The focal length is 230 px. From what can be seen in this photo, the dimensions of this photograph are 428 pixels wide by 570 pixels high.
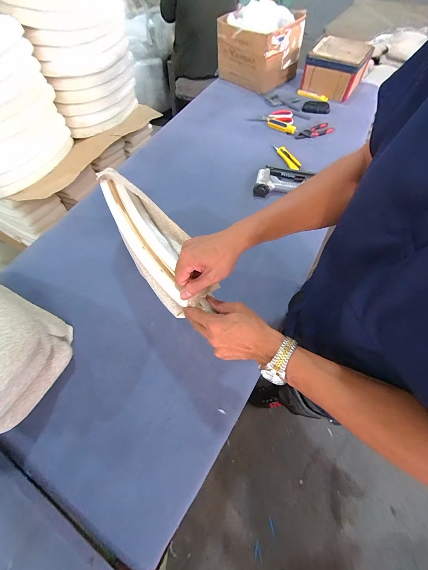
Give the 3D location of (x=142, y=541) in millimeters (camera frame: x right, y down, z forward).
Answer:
(-120, 428, 391)

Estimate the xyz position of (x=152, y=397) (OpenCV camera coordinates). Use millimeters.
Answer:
(-130, 238, 495)

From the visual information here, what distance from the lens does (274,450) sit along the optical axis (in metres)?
1.08

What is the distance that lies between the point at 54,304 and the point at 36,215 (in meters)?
0.70

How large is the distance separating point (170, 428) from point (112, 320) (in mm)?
280

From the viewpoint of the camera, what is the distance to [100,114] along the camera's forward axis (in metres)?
1.14

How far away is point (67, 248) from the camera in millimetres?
706

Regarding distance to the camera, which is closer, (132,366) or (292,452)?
(132,366)

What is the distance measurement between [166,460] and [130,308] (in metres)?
0.33

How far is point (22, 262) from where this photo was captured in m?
0.69

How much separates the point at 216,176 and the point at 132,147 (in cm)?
87.1

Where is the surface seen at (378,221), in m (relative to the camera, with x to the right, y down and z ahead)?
(0.169, -0.065, 0.241)

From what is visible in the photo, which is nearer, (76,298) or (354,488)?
(76,298)

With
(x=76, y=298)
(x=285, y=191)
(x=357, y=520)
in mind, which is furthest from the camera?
(x=357, y=520)

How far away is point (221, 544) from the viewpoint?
0.91 m

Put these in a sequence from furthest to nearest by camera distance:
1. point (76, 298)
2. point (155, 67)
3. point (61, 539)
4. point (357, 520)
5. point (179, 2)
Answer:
point (155, 67)
point (179, 2)
point (357, 520)
point (76, 298)
point (61, 539)

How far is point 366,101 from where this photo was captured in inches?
37.75

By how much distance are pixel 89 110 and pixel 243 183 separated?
0.89 metres

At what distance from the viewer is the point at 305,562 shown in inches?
35.23

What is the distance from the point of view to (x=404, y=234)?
207mm

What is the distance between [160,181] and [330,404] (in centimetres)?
79.3

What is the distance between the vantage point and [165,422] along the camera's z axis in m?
0.48

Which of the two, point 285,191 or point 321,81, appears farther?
point 321,81
